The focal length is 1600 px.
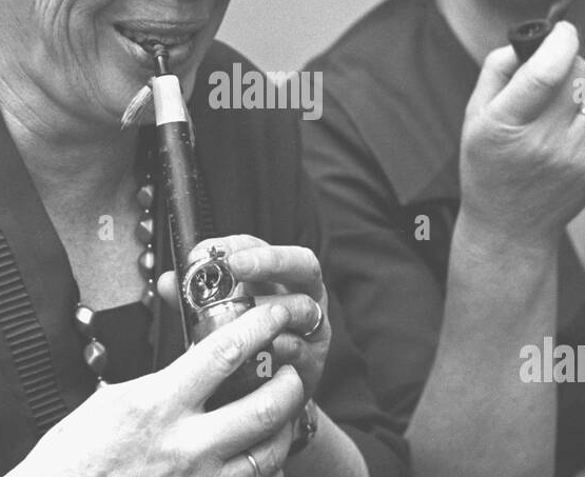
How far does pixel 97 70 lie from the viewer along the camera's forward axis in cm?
104

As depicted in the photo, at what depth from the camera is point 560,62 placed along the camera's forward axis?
116cm

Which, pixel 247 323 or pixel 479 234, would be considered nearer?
pixel 247 323

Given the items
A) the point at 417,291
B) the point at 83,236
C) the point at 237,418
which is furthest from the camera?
the point at 417,291

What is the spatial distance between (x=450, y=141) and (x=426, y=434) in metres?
0.29

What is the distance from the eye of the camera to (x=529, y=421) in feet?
4.01

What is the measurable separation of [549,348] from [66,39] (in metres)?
0.45

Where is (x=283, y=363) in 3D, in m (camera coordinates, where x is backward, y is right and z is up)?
(-1.01, -0.01, -0.08)

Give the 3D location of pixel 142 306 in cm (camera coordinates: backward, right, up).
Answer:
(-109, -10, -5)

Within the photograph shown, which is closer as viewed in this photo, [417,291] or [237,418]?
[237,418]

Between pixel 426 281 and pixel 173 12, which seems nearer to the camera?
pixel 173 12

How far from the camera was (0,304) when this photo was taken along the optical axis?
1.02 meters

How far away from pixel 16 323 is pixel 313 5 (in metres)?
0.57

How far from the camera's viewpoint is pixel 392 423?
124 centimetres

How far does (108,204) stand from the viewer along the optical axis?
1110mm

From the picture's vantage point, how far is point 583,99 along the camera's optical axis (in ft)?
3.95

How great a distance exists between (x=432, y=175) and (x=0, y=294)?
47 cm

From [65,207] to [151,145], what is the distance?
3.0 inches

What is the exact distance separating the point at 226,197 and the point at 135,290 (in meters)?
0.11

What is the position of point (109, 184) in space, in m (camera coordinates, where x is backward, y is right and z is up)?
(-1.11, -0.13, 0.04)

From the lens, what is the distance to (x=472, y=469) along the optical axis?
1226 millimetres

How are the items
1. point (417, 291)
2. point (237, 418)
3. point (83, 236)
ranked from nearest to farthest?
point (237, 418) → point (83, 236) → point (417, 291)

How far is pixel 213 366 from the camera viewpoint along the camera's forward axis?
91cm
